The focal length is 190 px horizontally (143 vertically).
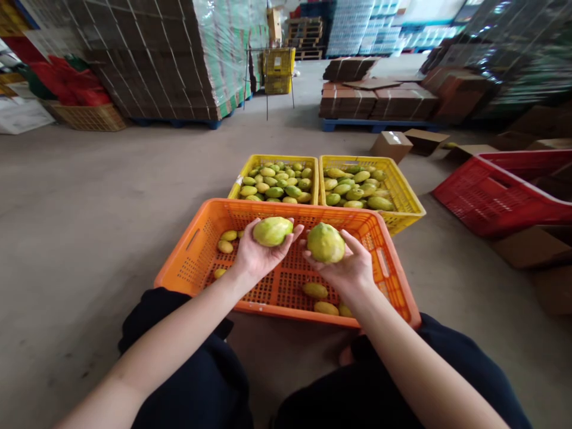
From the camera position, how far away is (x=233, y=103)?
5.937ft

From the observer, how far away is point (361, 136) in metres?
1.78

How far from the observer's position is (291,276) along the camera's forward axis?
771mm

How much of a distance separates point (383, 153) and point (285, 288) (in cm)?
133.4

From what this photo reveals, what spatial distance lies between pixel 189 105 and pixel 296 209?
1.75 m

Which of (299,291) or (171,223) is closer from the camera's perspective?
(299,291)

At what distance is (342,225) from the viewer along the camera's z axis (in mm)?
763

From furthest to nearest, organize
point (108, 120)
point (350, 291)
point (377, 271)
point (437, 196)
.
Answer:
1. point (108, 120)
2. point (437, 196)
3. point (377, 271)
4. point (350, 291)

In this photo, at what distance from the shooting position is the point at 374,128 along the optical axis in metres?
1.82

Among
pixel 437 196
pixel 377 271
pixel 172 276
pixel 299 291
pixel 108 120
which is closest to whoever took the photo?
pixel 172 276

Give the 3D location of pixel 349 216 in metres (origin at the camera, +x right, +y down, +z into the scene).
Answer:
(0.214, 0.010, 0.699)

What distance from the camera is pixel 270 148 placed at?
153.7 centimetres

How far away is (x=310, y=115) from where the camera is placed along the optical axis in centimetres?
204.8

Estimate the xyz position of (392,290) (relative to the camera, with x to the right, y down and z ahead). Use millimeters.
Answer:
(262, 253, 533)

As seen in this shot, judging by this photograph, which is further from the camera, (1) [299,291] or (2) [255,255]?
(1) [299,291]

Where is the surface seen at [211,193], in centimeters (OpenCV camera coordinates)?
(-46.5, -17.5, 112.0)

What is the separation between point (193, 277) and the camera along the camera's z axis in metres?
0.62

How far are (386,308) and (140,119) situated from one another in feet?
8.58

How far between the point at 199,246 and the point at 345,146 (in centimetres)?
156.8

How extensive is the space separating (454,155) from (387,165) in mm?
938

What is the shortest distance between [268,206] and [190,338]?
50.8 cm

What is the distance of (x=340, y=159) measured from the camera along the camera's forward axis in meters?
1.06

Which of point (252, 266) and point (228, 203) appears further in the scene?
point (228, 203)
